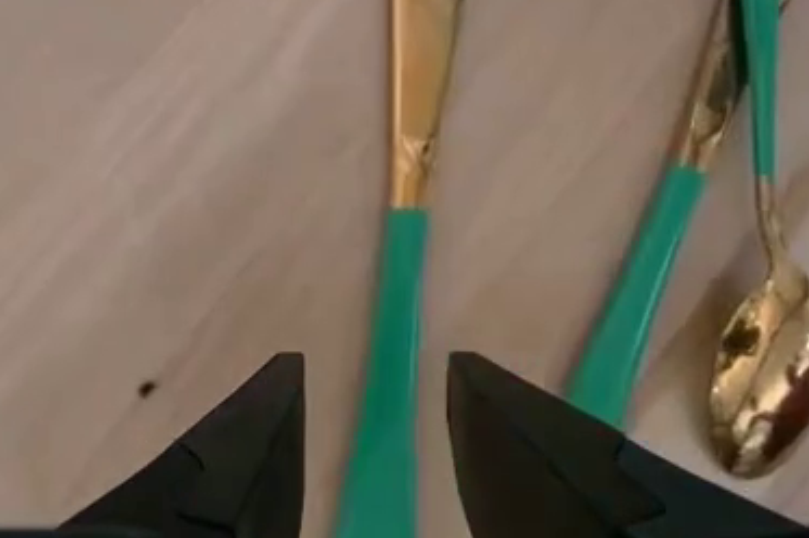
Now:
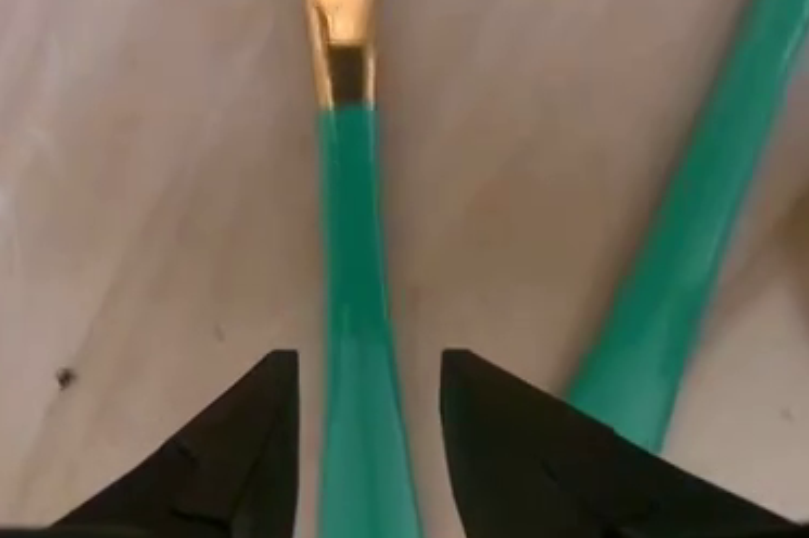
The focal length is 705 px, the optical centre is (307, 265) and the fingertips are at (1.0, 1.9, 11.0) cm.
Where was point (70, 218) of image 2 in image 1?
[188, 257]
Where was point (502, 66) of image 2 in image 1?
[502, 213]
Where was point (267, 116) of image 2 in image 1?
[349, 209]
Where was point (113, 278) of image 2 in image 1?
[209, 310]
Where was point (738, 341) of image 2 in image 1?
[643, 432]
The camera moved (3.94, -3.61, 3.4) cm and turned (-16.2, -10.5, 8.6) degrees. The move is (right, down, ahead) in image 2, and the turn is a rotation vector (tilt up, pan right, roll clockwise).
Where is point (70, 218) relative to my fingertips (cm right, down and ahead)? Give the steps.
Match in image 1: (188, 257)
Lens distortion: small
With the camera's turn undone = (188, 257) rotated by (16.2, 10.5, -8.6) degrees = (301, 62)
Shift in x = 301 − 70 = 231 px
Pixels from centre = 301 − 307 = -6 px
Depth = (focal length × move right − pixels from centre × move ahead) / shift = (705 × 3.94 − (-6) × 3.4) / 231 = (2777.7 − (-20.4)) / 231 = 2798.1 / 231 = 12.1 cm
Right of the camera = (x − centre x) × depth / focal length = (70 − 307) × 12.1 / 705 = -4.1 cm
Down from the camera = (y − centre y) × depth / focal length = (218 − 265) × 12.1 / 705 = -0.8 cm
From the fingertips = (right, down, depth) − fingertips = (-4.1, -0.8, 12.1) − (1.0, 1.9, 11.0) = (-5.1, -2.7, 1.1) cm
Would closing now pinch that exact spot? no
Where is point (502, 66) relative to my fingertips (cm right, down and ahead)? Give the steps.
Match in image 1: (502, 213)
Lens distortion: small
With the camera's turn undone = (502, 213) rotated by (16.2, 10.5, -8.6) degrees = (643, -54)
Shift in x = 643 − 502 = 141 px
Pixels from centre = 643 − 307 = 336 px
Depth = (focal length × move right − pixels from centre × move ahead) / shift = (705 × 3.94 − 336 × 3.4) / 141 = (2777.7 − 1142.4) / 141 = 1635.3 / 141 = 11.6 cm
Right of the camera = (x − centre x) × depth / focal length = (502 − 307) × 11.6 / 705 = 3.2 cm
Down from the camera = (y − centre y) × depth / focal length = (66 − 265) × 11.6 / 705 = -3.3 cm
From the fingertips = (right, down, depth) − fingertips = (3.2, -3.3, 11.6) − (1.0, 1.9, 11.0) = (2.2, -5.2, 0.6) cm
Would closing now pinch that exact spot? no
